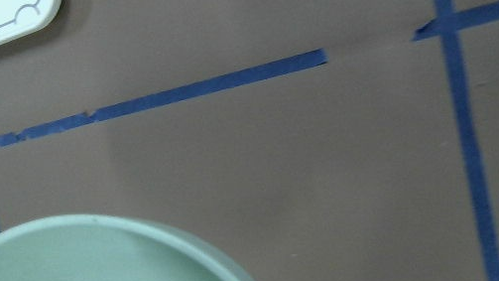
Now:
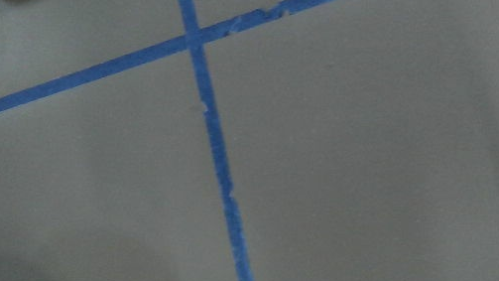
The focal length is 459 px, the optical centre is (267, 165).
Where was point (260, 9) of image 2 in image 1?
[12, 132]
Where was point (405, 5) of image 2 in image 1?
[94, 143]
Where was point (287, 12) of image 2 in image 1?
[27, 137]
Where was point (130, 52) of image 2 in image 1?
out of view
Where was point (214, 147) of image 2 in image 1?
out of view
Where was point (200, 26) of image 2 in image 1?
out of view
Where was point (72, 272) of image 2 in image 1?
out of view
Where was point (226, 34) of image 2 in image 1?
out of view
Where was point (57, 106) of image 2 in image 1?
out of view
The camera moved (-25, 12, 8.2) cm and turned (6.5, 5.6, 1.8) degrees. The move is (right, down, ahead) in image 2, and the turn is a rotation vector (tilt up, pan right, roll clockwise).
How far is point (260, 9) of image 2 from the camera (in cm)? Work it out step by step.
Match in image 1: (12, 132)
Lens distortion: small
With the camera's turn undone = (12, 132) rotated by (-6.5, -5.6, -1.8) degrees = (-50, 193)
Parallax in x = -50 − 260 = -310 px
Pixels from centre = -50 − 267 = -317 px
Depth = (focal length × move right − pixels from centre × move ahead) ÷ parallax = (459 × (-25) − (-317) × 8.2) ÷ (-310) = (-11475 − (-2599.4)) ÷ (-310) = -8875.6 ÷ (-310) = 28.6 cm
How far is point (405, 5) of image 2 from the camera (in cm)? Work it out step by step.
Match in image 1: (94, 143)
Lens distortion: small
With the camera's turn undone = (94, 143) rotated by (-6.5, -5.6, -1.8) degrees = (40, 202)
Parallax in x = 40 − 405 = -365 px
Pixels from centre = 40 − 267 = -227 px
Depth = (focal length × move right − pixels from centre × move ahead) ÷ parallax = (459 × (-25) − (-227) × 8.2) ÷ (-365) = (-11475 − (-1861.4)) ÷ (-365) = -9613.6 ÷ (-365) = 26.3 cm
